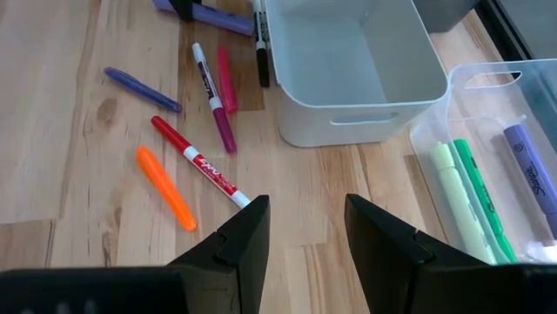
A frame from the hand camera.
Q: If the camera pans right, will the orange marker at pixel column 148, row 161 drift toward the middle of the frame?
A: No
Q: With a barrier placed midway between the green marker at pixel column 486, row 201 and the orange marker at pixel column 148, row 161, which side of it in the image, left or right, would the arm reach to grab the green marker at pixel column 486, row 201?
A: Right
